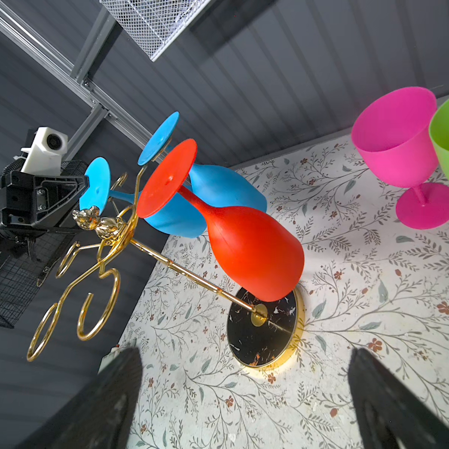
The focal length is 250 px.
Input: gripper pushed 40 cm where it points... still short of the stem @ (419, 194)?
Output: no
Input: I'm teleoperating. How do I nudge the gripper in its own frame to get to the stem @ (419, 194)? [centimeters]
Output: 24.5 cm right, 4.0 cm down, 26.0 cm forward
